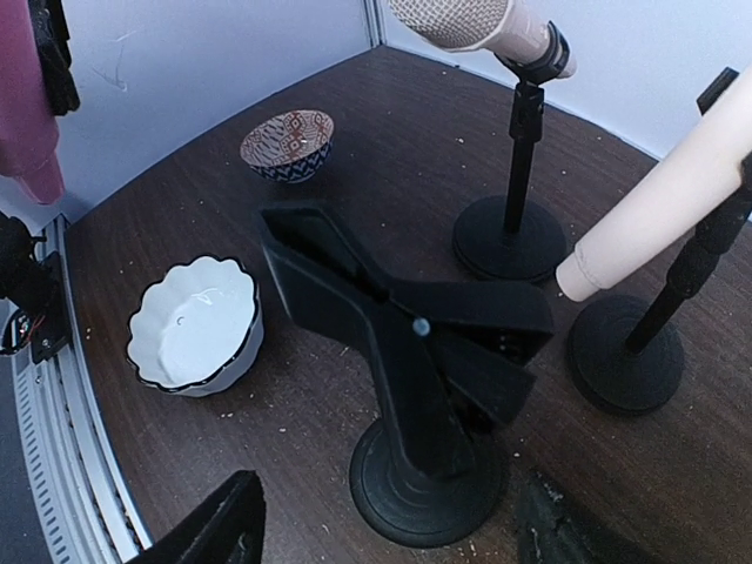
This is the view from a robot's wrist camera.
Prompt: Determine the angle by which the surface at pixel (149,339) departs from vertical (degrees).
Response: Around 19 deg

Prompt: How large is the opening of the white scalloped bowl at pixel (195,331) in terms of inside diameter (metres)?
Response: Around 0.13 metres

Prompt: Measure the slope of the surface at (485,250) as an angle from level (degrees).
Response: Around 6 deg

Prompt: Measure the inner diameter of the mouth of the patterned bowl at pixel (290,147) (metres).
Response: Around 0.11 metres

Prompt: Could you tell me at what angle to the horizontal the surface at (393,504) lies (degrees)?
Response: Around 5 deg

